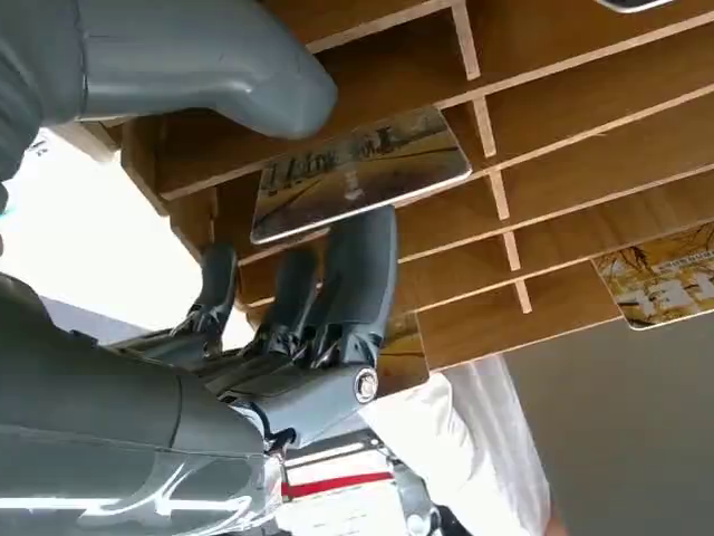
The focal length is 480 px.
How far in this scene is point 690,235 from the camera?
170 mm

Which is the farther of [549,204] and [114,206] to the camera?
[114,206]

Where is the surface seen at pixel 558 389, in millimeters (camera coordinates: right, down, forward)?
(134, 81, 328)

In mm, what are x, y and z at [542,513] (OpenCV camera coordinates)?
(240, 317, 630)

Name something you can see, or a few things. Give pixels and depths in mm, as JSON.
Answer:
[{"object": "brown slotted wooden card rack", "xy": [573, 168], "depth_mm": 163}]

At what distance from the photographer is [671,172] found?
153mm

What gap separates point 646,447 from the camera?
0.968 feet

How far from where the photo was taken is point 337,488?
7.788 feet

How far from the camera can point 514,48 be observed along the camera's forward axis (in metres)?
0.135

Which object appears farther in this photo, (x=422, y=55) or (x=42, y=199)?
(x=42, y=199)

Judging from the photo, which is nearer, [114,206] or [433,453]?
[114,206]

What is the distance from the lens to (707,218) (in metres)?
0.167

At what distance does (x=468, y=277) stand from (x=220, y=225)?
9.4cm

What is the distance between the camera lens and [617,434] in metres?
0.303

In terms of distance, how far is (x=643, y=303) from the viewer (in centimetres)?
15.8

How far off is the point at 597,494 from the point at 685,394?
83 mm

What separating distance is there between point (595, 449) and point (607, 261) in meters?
0.179

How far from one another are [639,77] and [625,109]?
0.013 metres
